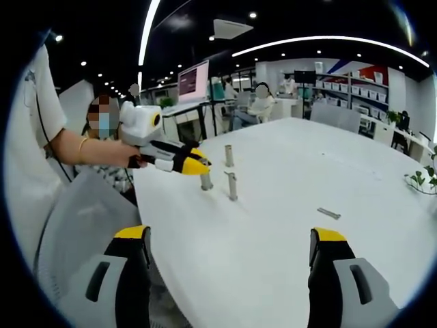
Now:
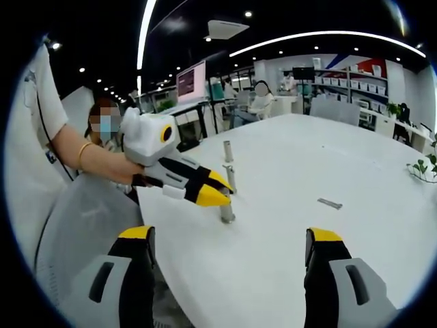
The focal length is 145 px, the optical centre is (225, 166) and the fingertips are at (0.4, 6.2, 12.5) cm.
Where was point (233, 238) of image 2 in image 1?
[231, 242]
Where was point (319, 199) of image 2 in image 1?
[319, 208]
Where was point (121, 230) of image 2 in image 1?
[117, 230]
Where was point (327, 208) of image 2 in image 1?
[326, 218]
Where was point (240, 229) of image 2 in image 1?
[239, 234]
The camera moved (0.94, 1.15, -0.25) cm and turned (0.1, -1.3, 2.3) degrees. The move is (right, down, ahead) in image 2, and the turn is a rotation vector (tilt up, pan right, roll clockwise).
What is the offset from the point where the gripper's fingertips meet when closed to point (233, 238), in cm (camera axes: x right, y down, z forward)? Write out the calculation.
Same point in image 1: (231, 242)
Lens distortion: small
With the camera's turn undone = (231, 242) rotated by (-0.1, 1.3, -2.3) degrees = (237, 242)
Parallax in x = 237 − 233 = 4 px, too small to triangulate
Depth by eye ≈ 20.8 cm
Right of the camera ≈ 1.2 cm
Down from the camera ≈ 11.3 cm
From the fingertips = (right, down, depth) − fingertips = (1.2, 11.3, 20.8) − (0.4, 6.2, 12.5) = (0.8, 5.1, 8.3) cm
Between the fingers? no
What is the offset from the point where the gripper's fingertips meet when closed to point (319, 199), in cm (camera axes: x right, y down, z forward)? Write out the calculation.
Same point in image 1: (319, 208)
Lens distortion: too large to triangulate
Depth by eye ≈ 24.4 cm
Right of the camera ≈ 19.0 cm
Down from the camera ≈ 6.6 cm
From the fingertips = (right, down, depth) − fingertips = (19.0, 6.6, 24.4) − (0.4, 6.2, 12.5) = (18.6, 0.4, 11.9) cm
Between the fingers? no
